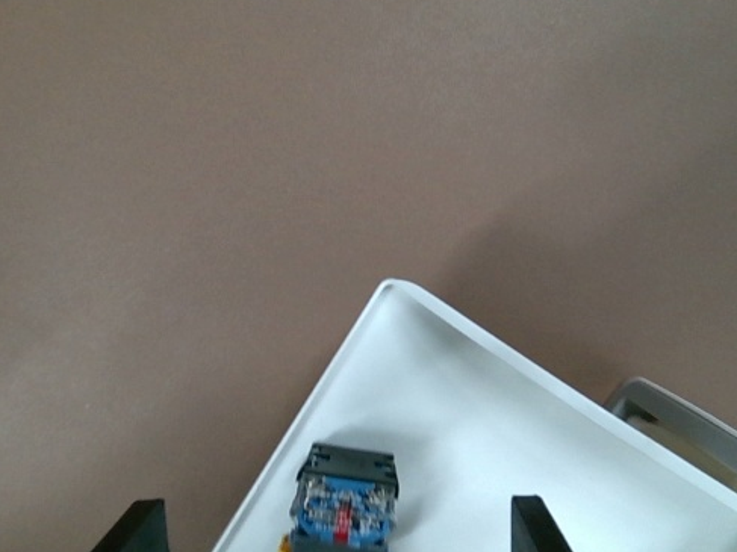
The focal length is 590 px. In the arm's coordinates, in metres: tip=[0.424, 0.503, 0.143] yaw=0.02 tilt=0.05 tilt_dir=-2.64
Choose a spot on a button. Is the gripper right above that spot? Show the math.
Button: pixel (338, 527)
Going straight down, the gripper lands at: (353, 430)
Gap right in the image ≈ -0.005 m
Gap up in the image ≈ -0.028 m
Image right, in the arm's axes = (cos(yaw), sin(yaw)) = (cos(0.02), sin(0.02)) = (1.000, 0.020)
Image up, in the arm's axes = (-sin(yaw), cos(yaw)) = (-0.020, 1.000)
Move = gap right × image right + gap up × image up = -0.005 × (1.000, 0.020) + (-0.028) × (-0.020, 1.000) = (-0.004, -0.028) m
Goal = tip + move = (0.424, 0.503) + (-0.004, -0.028) = (0.420, 0.475) m
Length of the move = √((-0.004)² + (-0.028)²) = 0.028 m
Lined up (within 0.02 m)? 0.028 ≥ 0.02, so no
